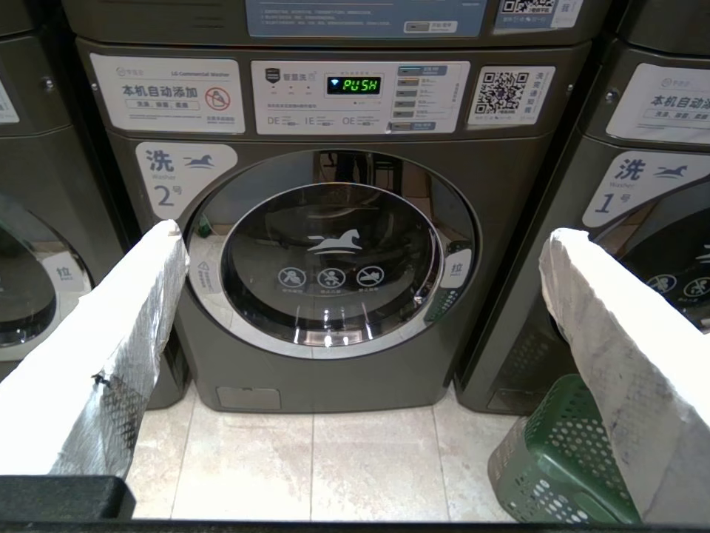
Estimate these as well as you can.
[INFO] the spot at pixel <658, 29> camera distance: 62.2 cm
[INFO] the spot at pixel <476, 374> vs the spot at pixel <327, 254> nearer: the spot at pixel <327, 254>
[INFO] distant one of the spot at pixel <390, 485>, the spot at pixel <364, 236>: the spot at pixel <390, 485>
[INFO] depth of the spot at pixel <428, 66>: 62.5 cm
